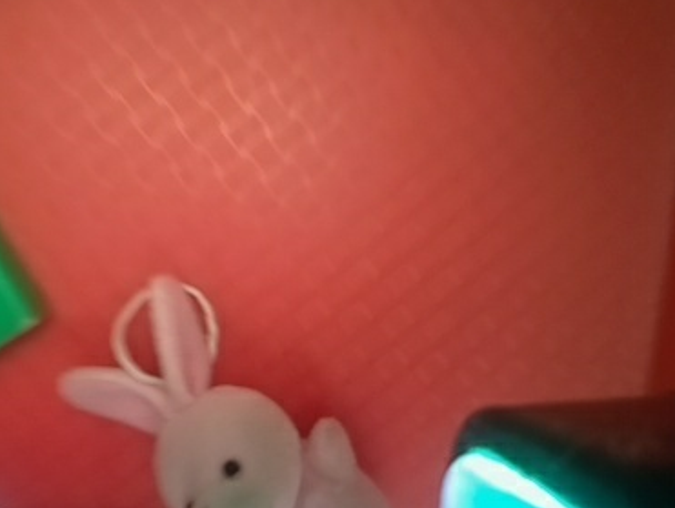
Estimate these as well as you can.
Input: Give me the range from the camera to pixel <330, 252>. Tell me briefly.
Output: Its depth is about 16.2 cm.
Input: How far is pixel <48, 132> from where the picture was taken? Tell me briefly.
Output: The depth is 14.6 cm.
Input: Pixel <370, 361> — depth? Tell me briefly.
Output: 16.5 cm.
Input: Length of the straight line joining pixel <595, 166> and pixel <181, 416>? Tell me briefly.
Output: Close to 13.0 cm.
